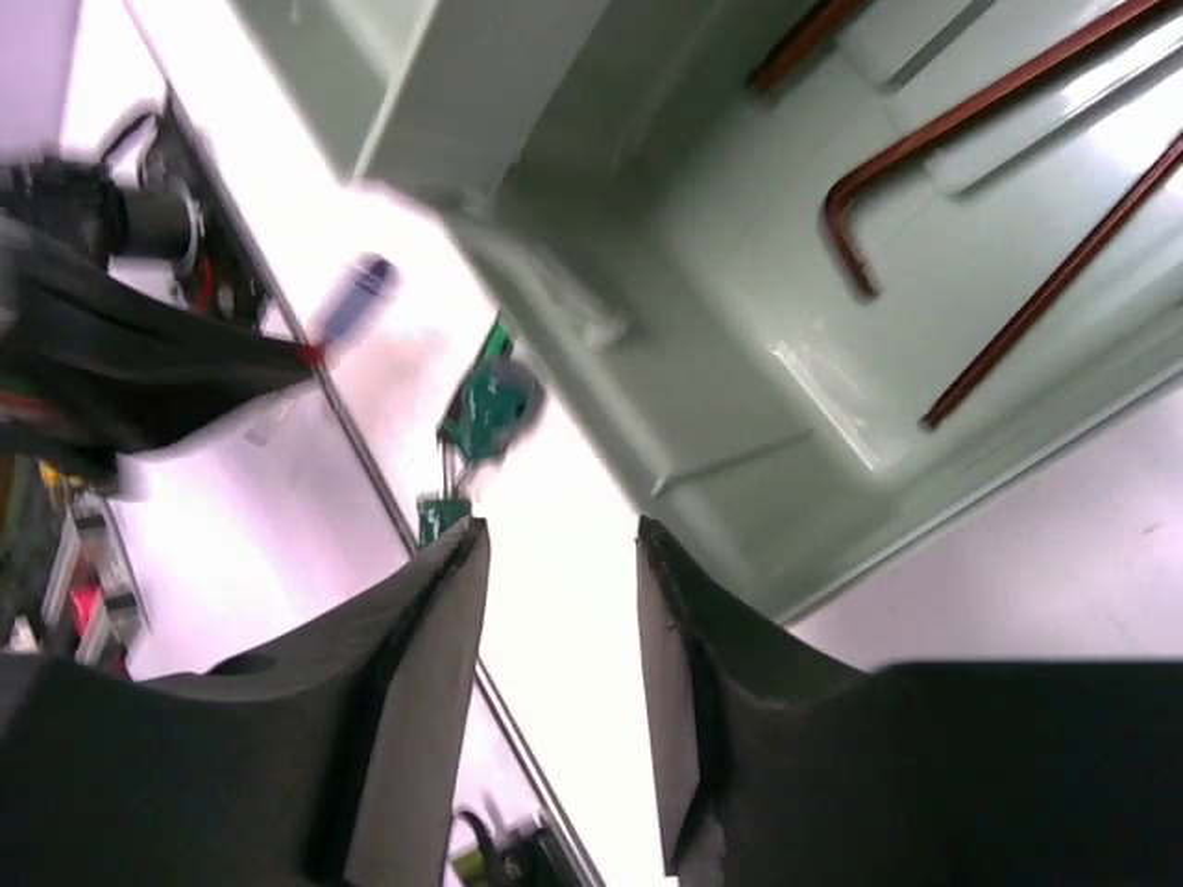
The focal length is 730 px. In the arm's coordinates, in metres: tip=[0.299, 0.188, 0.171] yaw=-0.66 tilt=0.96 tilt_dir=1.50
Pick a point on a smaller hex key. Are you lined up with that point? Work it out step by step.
Smaller hex key: at (1156, 176)
Spot straight below the gripper: (779, 469)
Error right in the image ~ 0.089 m
Error up in the image ~ 0.086 m
Image right, in the arm's axes = (cos(yaw), sin(yaw)) = (cos(-0.66), sin(-0.66)) = (0.790, -0.613)
Image up, in the arm's axes = (-sin(yaw), cos(yaw)) = (0.613, 0.790)
Move = error right * image right + error up * image up = 0.089 * (0.790, -0.613) + 0.086 * (0.613, 0.790) = (0.123, 0.013) m
New position = tip + move = (0.299, 0.188) + (0.123, 0.013) = (0.422, 0.201) m
Length of the move = sqrt(0.123**2 + 0.013**2) = 0.124 m
Lined up (within 0.02 m)? 0.124 >= 0.02, so no
